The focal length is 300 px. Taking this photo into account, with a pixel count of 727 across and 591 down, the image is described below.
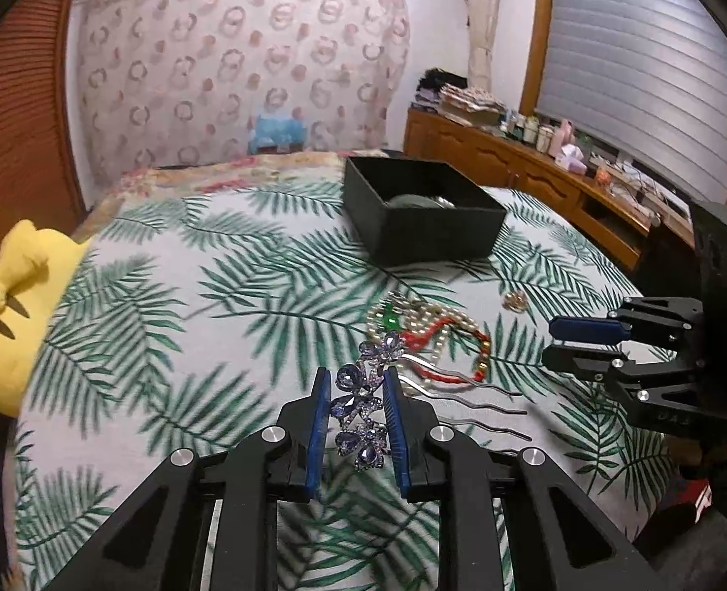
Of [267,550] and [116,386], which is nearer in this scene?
[267,550]

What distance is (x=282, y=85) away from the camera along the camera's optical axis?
1611mm

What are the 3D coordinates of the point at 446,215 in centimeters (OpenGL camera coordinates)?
(6.7, 6.5, -23.6)

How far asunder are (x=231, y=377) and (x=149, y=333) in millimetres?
76

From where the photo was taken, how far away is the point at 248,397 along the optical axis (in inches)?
6.09

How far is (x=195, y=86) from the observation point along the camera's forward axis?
1.358m

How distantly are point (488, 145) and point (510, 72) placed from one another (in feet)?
2.513

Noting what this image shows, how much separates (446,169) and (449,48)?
2282 millimetres

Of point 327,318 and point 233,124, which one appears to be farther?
point 233,124

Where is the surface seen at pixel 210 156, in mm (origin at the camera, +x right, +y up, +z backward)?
(-1036, 950, -1715)

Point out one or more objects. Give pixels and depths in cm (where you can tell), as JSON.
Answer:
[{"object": "leaf-print tablecloth", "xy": [161, 320], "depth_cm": 18.3}, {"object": "pearl strand", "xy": [452, 320]}, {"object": "red cord bracelet", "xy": [437, 360]}]

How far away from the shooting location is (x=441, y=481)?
0.063 metres

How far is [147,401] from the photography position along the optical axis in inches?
5.40

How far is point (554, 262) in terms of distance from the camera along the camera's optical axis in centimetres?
31.2

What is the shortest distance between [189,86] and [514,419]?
7.160ft

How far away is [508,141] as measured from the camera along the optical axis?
4.525 feet

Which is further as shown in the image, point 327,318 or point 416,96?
point 416,96

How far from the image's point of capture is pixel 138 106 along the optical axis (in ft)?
4.090
